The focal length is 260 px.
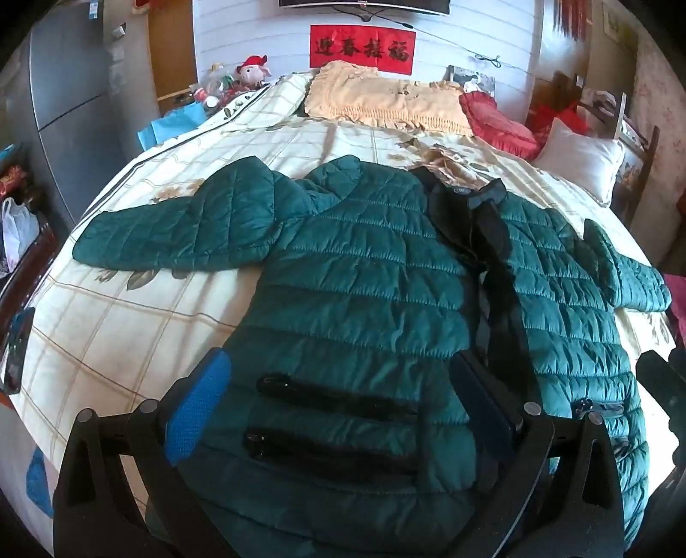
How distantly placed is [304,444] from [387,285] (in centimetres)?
14.7

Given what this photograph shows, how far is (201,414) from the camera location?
7.6 centimetres

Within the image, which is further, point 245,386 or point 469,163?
point 469,163

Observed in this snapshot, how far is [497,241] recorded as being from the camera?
286 mm

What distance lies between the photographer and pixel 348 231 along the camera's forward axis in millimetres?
276

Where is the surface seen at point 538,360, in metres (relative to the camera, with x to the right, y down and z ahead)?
(0.176, 0.070, 0.176)

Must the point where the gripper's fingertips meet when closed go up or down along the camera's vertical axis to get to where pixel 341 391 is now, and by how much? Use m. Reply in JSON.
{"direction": "down", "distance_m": 0.041}

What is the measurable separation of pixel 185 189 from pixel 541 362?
1.930ft

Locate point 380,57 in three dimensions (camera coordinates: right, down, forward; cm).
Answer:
(19.4, -106.1, 91.0)

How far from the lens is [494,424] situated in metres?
0.062

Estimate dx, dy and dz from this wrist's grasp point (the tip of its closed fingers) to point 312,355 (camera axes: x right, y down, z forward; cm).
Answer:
(-2.0, 2.1, 5.9)

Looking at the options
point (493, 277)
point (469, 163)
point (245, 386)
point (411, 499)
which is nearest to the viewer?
point (411, 499)

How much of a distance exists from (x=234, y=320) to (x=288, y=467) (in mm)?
149

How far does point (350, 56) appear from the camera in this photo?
92.0 centimetres

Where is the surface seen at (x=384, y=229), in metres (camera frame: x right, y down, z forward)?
(0.049, -0.055, 0.282)

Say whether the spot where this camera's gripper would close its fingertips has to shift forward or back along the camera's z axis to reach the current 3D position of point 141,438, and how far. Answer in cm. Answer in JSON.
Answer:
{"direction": "back", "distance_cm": 8.2}

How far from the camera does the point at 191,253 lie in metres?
0.264

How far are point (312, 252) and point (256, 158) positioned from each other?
0.180 meters

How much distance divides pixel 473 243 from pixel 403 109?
828 mm

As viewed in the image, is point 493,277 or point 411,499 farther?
point 493,277

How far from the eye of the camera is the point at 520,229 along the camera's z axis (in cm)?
31.7

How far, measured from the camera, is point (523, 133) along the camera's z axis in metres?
0.764

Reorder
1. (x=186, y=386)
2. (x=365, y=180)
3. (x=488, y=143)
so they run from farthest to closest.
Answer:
1. (x=488, y=143)
2. (x=365, y=180)
3. (x=186, y=386)

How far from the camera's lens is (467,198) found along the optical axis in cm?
33.7

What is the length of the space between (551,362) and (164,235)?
45.0cm

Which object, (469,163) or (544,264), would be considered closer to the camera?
(544,264)

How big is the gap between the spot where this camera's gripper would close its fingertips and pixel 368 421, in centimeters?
6.6
